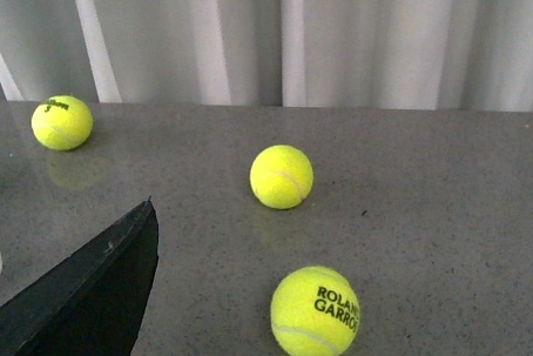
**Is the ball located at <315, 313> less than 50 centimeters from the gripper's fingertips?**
Yep.

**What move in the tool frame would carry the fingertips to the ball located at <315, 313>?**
Left: 0.3 centimeters, down: 22.0 centimeters, forward: 14.0 centimeters.

